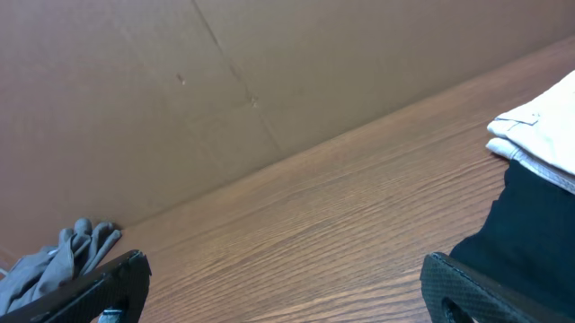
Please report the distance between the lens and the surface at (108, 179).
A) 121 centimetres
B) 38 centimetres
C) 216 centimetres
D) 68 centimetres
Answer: D
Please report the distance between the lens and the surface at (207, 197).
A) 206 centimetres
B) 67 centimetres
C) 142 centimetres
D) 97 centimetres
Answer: B
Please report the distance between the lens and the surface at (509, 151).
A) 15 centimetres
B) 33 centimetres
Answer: B
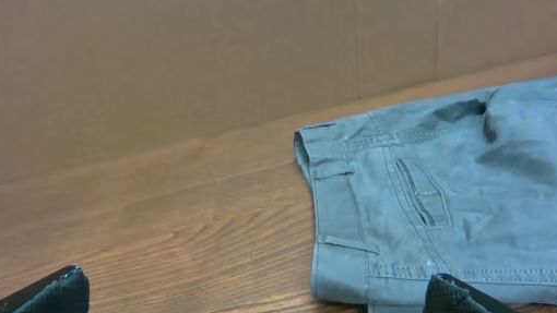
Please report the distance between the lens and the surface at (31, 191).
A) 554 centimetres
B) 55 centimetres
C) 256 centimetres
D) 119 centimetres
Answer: B
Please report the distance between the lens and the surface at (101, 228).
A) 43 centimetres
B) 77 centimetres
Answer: A
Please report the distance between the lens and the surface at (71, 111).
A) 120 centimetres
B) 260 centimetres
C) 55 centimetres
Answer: C
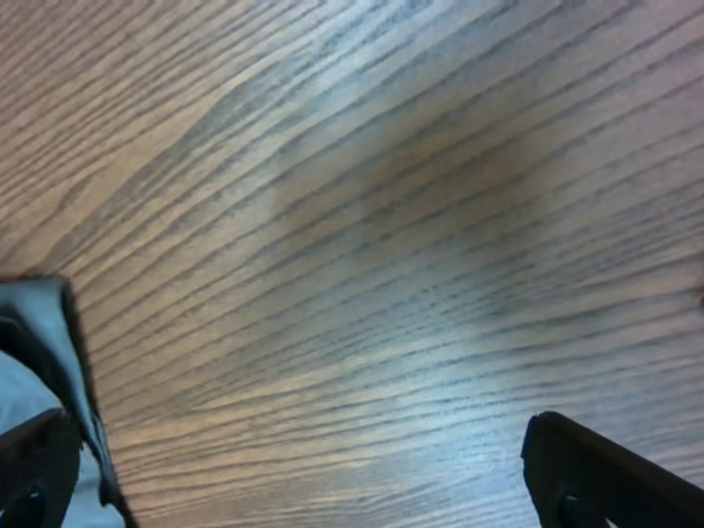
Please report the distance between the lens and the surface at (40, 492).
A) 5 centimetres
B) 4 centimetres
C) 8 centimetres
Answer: C
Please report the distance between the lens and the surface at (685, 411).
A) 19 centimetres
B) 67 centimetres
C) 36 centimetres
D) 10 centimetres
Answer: A
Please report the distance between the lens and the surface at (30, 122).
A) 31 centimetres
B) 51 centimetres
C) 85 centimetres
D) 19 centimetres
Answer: D
